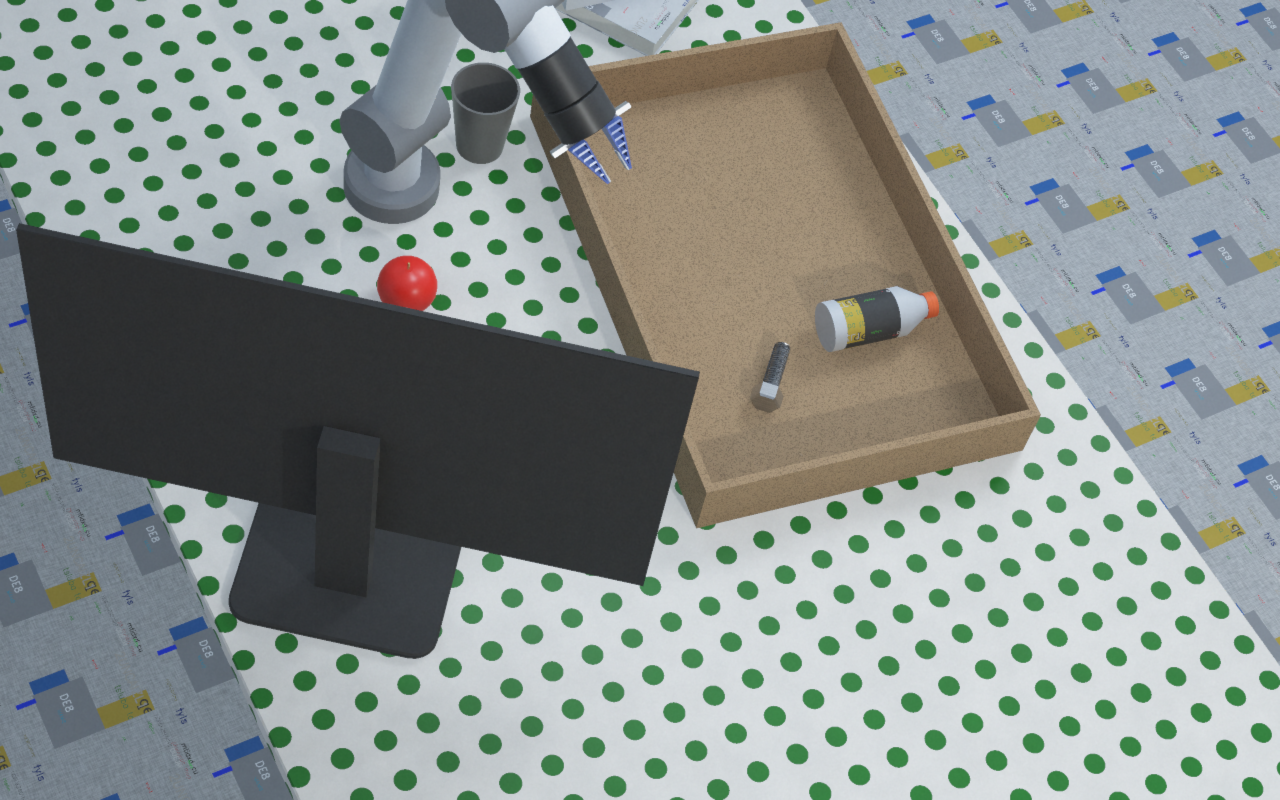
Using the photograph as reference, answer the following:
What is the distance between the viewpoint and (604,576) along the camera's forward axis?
7.459 ft

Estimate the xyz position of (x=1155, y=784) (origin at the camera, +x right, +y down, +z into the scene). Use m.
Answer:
(0.538, 0.401, 2.349)

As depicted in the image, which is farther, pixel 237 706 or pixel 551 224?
pixel 237 706

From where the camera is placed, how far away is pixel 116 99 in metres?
2.676

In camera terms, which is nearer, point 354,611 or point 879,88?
point 354,611

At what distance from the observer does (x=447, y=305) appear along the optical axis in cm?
257.2

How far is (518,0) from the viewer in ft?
7.257

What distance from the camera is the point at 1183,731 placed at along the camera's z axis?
238.8 centimetres

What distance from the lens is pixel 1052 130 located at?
3.899 metres

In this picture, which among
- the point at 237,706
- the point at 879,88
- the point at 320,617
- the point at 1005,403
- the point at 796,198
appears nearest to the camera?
the point at 320,617

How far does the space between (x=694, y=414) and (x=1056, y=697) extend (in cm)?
50.4

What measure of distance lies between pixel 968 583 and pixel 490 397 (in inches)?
26.48

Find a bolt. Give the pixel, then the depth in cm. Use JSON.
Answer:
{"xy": [769, 387], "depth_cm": 252.4}

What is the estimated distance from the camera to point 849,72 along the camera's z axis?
2.780 metres

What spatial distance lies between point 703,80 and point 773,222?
0.714 feet

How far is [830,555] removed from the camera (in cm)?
245.3

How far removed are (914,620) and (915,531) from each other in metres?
0.112

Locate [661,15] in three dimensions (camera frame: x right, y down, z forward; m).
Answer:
(0.027, -0.483, 2.826)

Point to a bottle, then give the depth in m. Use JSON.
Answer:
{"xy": [872, 317], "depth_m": 2.569}
